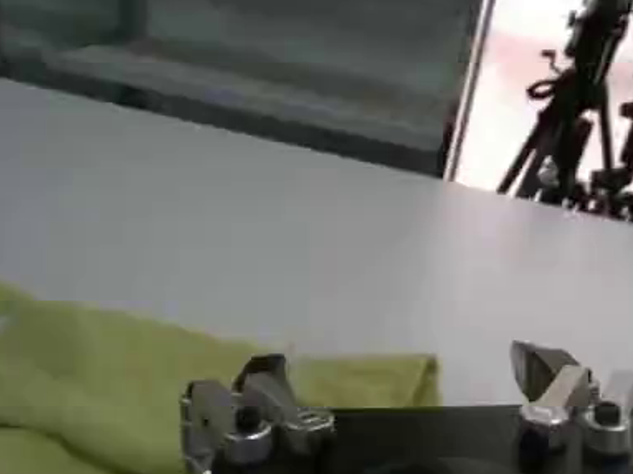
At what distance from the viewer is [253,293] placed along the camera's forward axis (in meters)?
0.41

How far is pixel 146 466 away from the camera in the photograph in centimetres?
26.7

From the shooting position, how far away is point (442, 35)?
52.65 inches

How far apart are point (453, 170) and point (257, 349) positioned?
46.77 inches

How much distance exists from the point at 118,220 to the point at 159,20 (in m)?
1.25

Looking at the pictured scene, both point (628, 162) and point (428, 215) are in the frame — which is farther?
point (628, 162)

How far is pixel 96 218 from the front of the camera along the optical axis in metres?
0.49

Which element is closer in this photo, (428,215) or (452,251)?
(452,251)

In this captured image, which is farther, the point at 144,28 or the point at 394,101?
the point at 144,28

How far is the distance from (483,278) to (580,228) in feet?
0.66

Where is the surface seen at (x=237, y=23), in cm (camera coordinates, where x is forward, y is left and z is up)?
(150.2, 20.5, 56.4)

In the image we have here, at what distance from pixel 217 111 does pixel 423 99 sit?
1.883 ft

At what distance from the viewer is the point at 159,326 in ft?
1.20

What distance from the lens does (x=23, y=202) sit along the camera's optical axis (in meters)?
0.50

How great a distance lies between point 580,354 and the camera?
1.241 ft

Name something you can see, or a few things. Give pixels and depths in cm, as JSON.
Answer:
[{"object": "T-shirt", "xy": [76, 377], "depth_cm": 31.5}]

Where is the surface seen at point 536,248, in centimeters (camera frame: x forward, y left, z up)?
(52.8, -22.2, -1.2)

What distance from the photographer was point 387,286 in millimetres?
436
